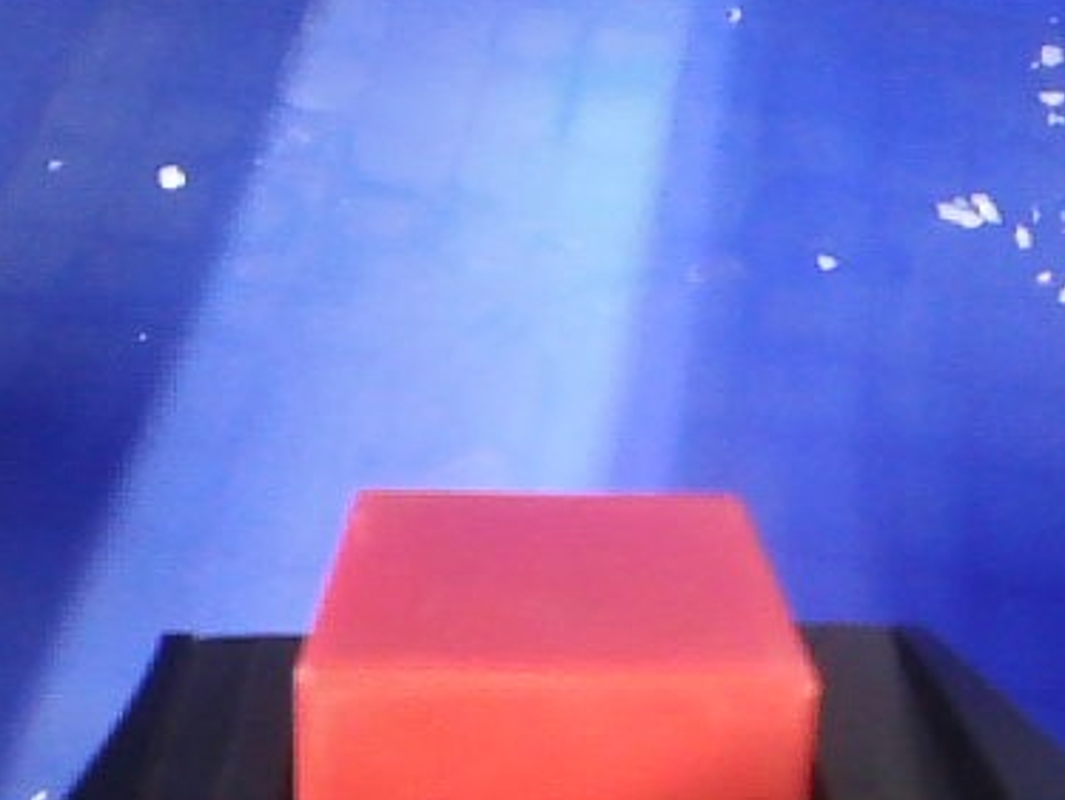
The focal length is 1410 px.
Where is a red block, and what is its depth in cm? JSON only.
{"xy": [556, 693], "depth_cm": 8.3}
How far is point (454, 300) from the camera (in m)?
0.390
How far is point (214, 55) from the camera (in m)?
0.442
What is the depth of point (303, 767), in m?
0.084
